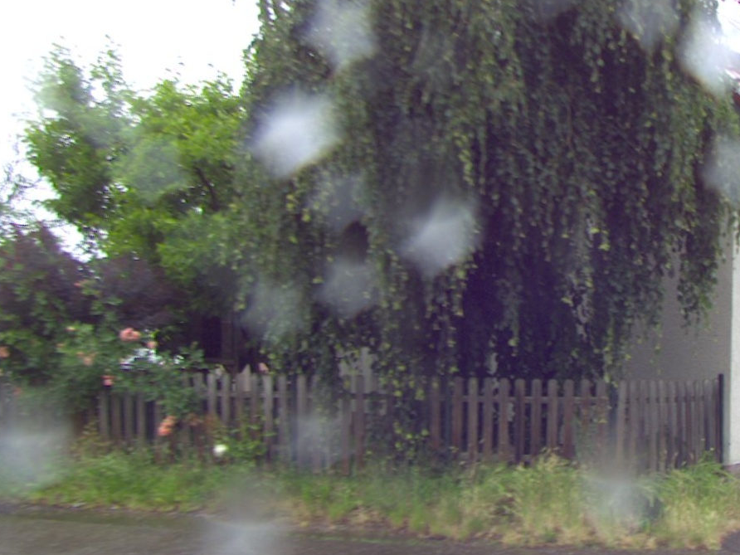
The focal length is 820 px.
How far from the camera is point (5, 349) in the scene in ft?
32.5

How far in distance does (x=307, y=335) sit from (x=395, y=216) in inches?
102

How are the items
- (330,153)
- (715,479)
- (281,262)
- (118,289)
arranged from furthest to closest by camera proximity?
(118,289), (281,262), (715,479), (330,153)

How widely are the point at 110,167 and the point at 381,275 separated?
5008 millimetres

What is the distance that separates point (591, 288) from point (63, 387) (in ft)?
19.5

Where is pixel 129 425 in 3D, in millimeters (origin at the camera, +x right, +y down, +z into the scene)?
(-2579, 1589, 9521)

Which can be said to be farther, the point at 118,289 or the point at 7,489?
the point at 118,289

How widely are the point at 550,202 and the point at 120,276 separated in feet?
20.0

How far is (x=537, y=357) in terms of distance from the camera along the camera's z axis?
856cm

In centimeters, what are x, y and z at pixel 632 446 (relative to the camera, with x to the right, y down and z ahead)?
(253, 157, 761)

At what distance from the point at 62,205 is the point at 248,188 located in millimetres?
5086

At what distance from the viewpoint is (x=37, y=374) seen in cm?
1011

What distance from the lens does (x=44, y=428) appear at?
1012cm

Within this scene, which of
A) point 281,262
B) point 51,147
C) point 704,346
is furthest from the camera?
point 51,147

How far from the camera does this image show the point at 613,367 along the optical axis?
8.33 meters

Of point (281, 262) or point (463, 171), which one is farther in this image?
point (281, 262)

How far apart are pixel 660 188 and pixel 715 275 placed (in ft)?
7.91

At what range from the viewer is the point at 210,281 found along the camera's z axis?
11499 millimetres

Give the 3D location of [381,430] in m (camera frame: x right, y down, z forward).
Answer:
(0.12, 1.47, 8.25)

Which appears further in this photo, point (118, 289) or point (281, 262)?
point (118, 289)

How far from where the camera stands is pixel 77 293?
979 centimetres

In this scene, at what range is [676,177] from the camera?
639 cm

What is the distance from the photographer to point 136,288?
34.0ft
